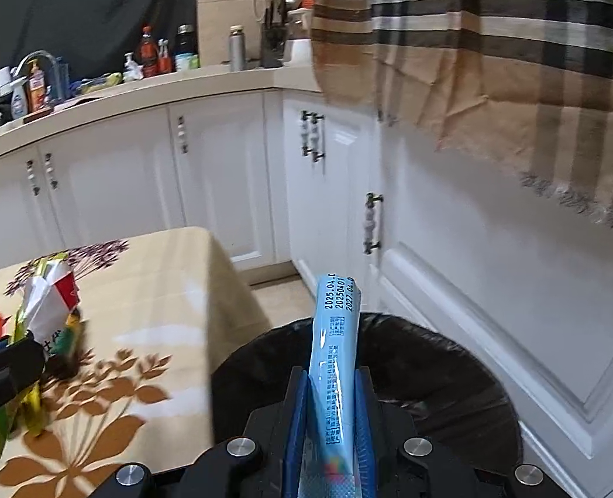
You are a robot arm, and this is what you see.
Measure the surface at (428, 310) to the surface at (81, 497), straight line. Just about 52.3 cm.
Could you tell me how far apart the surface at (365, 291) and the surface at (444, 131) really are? About 47.7 cm.
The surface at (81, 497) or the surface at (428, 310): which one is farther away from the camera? It would be the surface at (428, 310).
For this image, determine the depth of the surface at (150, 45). The depth is 132.7 cm.
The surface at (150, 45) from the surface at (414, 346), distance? Estimated: 163.5 cm.
